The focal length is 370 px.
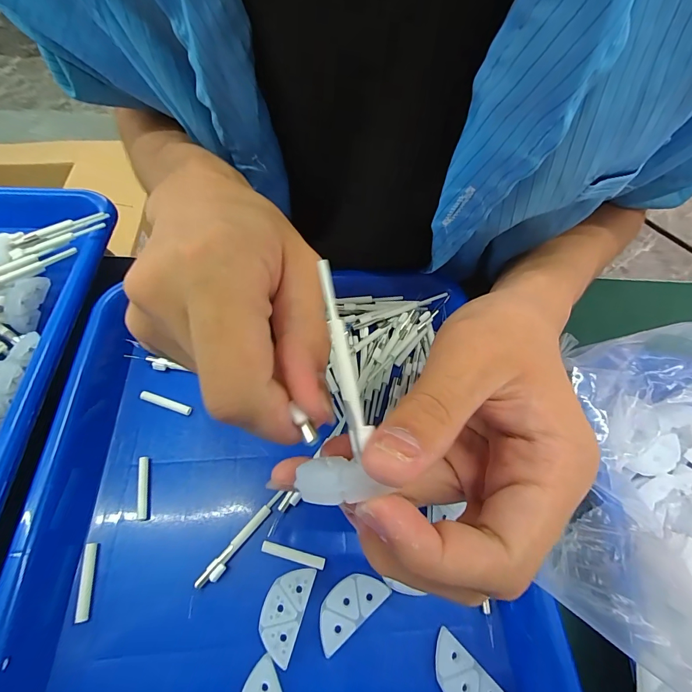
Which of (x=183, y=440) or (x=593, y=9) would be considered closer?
(x=593, y=9)

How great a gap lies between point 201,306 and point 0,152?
1.430 meters

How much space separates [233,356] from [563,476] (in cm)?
10.7

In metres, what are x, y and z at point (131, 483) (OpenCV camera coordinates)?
(-0.123, 0.079, 0.212)

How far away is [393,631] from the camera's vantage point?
0.591 feet

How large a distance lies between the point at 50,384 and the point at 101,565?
4.04 inches

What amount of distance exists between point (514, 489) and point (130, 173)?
1270 mm

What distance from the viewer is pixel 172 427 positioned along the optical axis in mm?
227

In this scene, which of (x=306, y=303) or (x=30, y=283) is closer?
(x=306, y=303)

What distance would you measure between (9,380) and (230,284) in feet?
0.602

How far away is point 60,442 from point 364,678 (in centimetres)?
19.3

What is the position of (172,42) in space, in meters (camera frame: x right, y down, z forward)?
(-0.087, -0.152, 0.184)

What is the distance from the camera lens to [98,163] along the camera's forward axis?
0.983m

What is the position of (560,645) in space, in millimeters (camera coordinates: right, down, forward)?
(94, 131, 161)

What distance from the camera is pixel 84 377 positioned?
0.216m

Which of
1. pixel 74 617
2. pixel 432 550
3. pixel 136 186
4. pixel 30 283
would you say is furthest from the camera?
pixel 136 186

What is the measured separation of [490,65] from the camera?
0.126 m

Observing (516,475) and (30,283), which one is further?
(30,283)

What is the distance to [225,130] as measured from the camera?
7.75 inches

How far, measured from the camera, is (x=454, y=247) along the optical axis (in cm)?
19.7

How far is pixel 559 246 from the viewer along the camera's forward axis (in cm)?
22.2

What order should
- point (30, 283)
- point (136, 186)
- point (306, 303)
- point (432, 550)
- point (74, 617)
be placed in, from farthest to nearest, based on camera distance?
1. point (136, 186)
2. point (30, 283)
3. point (74, 617)
4. point (306, 303)
5. point (432, 550)

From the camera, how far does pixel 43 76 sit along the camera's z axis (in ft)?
5.311
